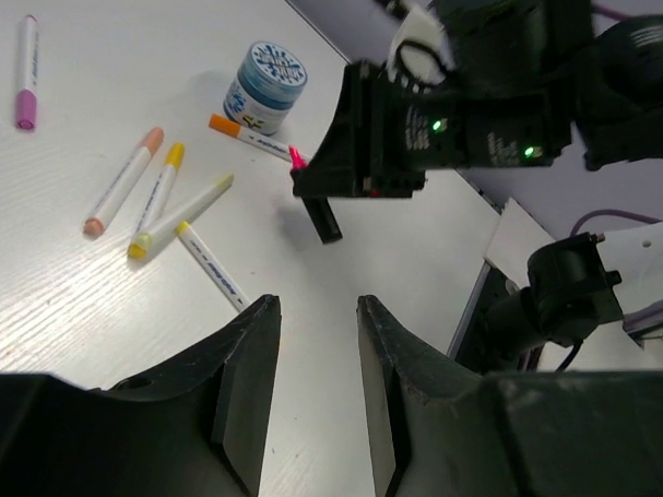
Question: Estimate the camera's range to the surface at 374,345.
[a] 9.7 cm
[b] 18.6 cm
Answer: [a] 9.7 cm

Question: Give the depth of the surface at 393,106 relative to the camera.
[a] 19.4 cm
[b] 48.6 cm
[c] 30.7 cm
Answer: [c] 30.7 cm

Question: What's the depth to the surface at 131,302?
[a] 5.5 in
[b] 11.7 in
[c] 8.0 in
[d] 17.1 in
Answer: [b] 11.7 in

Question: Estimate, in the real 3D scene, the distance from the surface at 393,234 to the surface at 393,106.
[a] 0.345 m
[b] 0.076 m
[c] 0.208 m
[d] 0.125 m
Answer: [c] 0.208 m

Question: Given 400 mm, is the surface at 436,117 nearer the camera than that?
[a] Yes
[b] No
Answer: [a] Yes

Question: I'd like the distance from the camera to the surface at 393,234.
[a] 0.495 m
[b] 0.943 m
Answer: [a] 0.495 m

